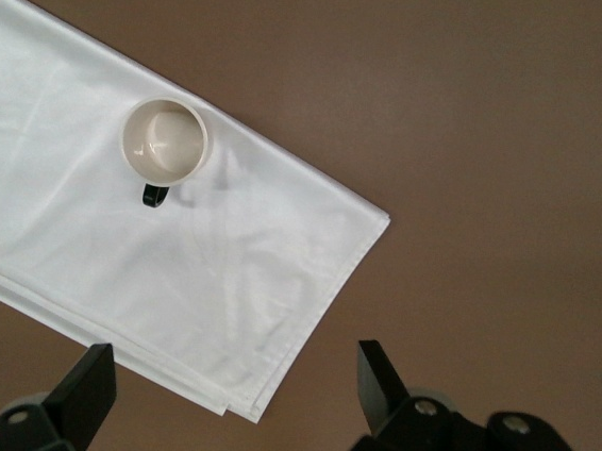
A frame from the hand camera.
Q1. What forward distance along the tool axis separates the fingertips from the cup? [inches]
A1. 14.3 inches

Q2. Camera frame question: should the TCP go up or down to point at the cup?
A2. up

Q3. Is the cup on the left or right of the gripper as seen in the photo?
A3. left

